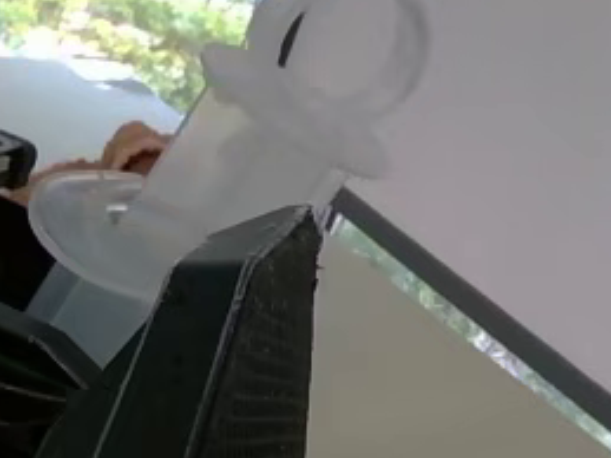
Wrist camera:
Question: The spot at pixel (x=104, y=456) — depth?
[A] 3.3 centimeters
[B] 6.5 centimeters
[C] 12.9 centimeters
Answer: [B] 6.5 centimeters

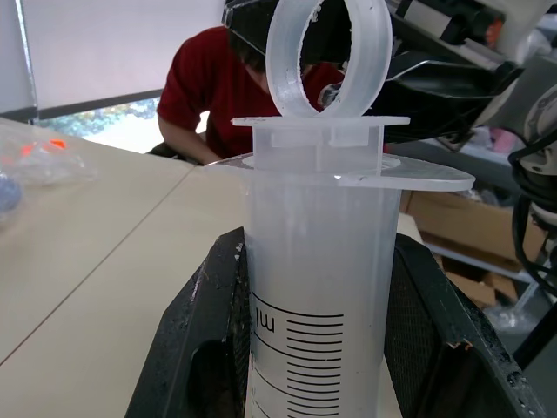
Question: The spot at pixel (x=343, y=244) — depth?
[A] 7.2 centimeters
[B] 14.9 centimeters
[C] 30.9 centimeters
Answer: [A] 7.2 centimeters

